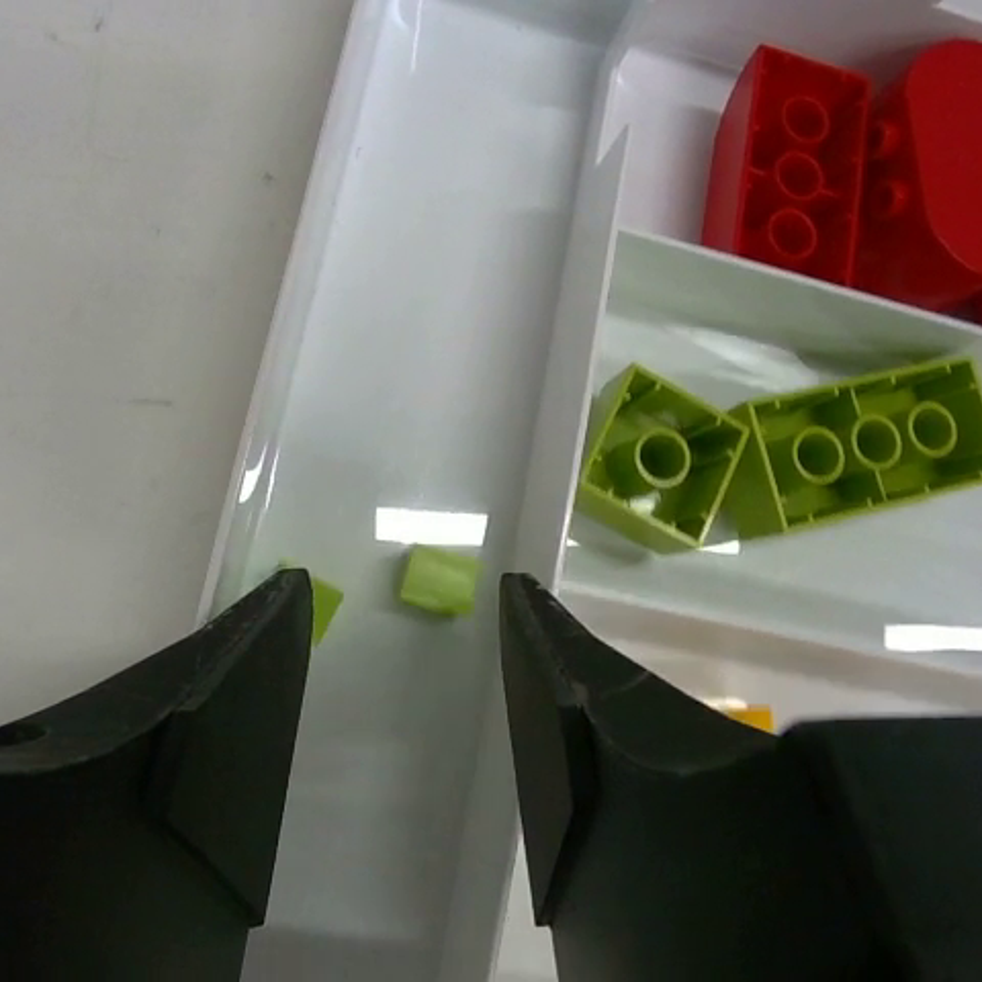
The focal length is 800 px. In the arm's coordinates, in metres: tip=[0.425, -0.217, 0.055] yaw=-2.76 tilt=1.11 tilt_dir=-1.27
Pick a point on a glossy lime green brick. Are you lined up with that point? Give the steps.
Glossy lime green brick: at (661, 451)
Where the gripper would land if lowered straight down: (395, 606)
Gap right in the picture ≈ 0.058 m
Gap up in the picture ≈ 0.034 m
Picture right, in the arm's axes = (cos(yaw), sin(yaw)) = (cos(-2.76), sin(-2.76)) = (-0.928, -0.372)
Picture up, in the arm's axes = (-sin(yaw), cos(yaw)) = (0.372, -0.928)
Move = gap right × picture right + gap up × picture up = 0.058 × (-0.928, -0.372) + 0.034 × (0.372, -0.928) = (-0.041, -0.053) m
Goal = tip + move = (0.425, -0.217) + (-0.041, -0.053) = (0.384, -0.270) m
Length of the move = √((-0.041)² + (-0.053)²) = 0.067 m
Lined up (within 0.02 m)? 0.067 ≥ 0.02, so no
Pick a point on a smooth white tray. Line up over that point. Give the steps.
Smooth white tray: at (422, 404)
Where the gripper would land if lowered straight down: (395, 606)
Gap right in the picture ≈ 0.006 m
Gap up in the picture ≈ 0.048 m
Picture right, in the arm's axes = (cos(yaw), sin(yaw)) = (cos(-2.76), sin(-2.76)) = (-0.928, -0.372)
Picture up, in the arm's axes = (-sin(yaw), cos(yaw)) = (0.372, -0.928)
Move = gap right × picture right + gap up × picture up = 0.006 × (-0.928, -0.372) + 0.048 × (0.372, -0.928) = (0.012, -0.047) m
Goal = tip + move = (0.425, -0.217) + (0.012, -0.047) = (0.437, -0.264) m
Length of the move = √(0.012² + (-0.047)²) = 0.049 m
Lined up before the move (within 0.02 m)? 0.049 ≥ 0.02, so no
